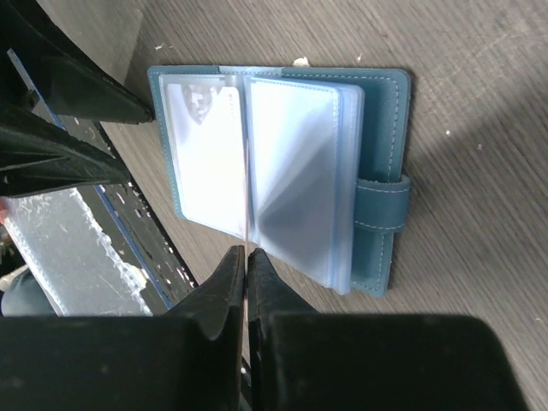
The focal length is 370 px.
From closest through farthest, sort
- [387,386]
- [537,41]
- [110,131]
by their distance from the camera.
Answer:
1. [387,386]
2. [537,41]
3. [110,131]

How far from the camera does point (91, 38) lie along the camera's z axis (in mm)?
266

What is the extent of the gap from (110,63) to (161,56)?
0.205 ft

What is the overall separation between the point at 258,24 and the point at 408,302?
149 mm

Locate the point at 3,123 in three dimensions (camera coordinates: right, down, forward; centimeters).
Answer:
(-13.4, -4.1, 17.5)

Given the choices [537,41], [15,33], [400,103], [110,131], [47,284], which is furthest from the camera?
[47,284]

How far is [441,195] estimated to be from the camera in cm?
15.0

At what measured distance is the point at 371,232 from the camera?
16.6 centimetres

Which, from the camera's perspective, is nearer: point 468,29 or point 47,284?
point 468,29

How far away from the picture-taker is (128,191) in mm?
323

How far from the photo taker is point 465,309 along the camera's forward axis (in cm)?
16.2

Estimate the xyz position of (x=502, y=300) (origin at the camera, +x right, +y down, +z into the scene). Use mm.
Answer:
(90, 38, 150)

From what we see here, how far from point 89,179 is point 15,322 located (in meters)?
0.209

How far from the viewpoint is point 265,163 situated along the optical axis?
7.35 inches

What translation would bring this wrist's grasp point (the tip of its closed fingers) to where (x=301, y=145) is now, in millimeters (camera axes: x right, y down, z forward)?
(24, -46, 16)

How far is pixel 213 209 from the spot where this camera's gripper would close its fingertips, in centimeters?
8.7

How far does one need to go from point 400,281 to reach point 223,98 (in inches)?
4.92

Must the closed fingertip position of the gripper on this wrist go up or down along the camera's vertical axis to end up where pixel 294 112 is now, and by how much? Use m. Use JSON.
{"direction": "up", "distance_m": 0.060}

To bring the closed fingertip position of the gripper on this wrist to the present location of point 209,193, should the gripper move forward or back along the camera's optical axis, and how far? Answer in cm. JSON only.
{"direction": "forward", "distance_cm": 7.8}

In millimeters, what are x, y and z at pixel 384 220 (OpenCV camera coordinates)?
(45, 6, 153)

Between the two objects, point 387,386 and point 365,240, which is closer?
point 387,386

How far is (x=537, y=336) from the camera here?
147 millimetres

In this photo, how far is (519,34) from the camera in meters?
0.116

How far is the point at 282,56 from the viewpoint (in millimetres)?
171

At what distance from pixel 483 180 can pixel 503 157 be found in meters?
0.010

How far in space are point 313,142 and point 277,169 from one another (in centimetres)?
2.9

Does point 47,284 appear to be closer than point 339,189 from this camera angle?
No
